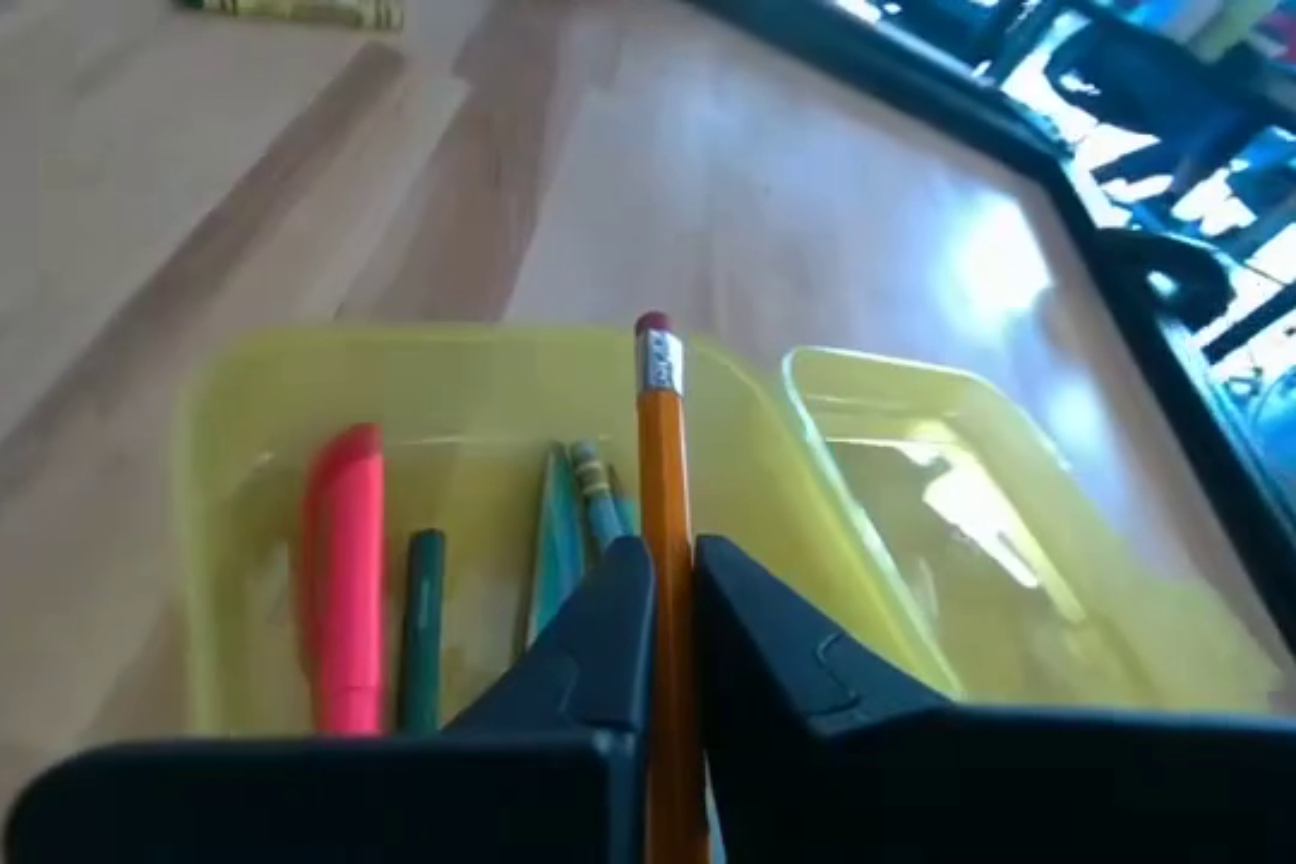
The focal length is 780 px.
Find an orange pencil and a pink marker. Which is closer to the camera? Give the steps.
Orange pencil: at (675, 790), depth ≈ 7.9 cm
Pink marker: at (344, 493), depth ≈ 16.9 cm
Compare the depths: 7.9 < 16.9
Closer: orange pencil
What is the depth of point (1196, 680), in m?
0.262
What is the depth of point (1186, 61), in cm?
163.5
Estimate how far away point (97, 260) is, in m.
0.192
